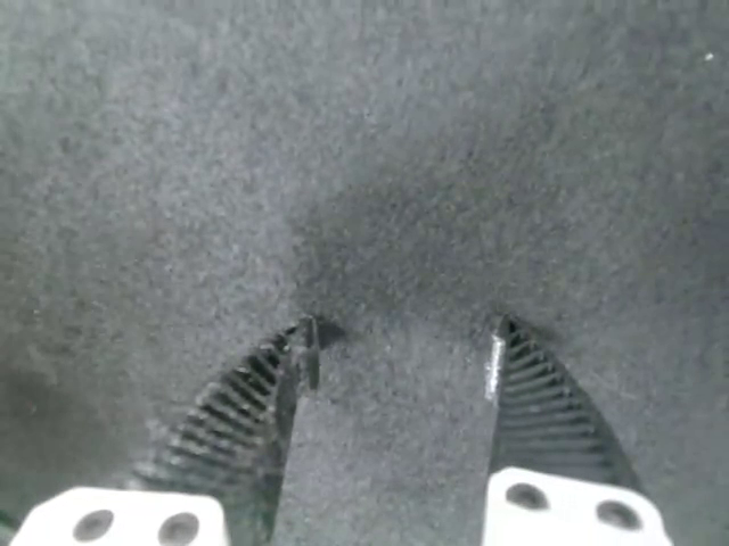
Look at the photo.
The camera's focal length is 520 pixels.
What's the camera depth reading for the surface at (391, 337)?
It's about 0.120 m away.
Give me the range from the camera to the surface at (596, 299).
Close to 0.115 m.
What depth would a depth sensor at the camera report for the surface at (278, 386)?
It's roughly 0.094 m from the lens.
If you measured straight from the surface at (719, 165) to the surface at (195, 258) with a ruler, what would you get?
It's about 0.110 m.
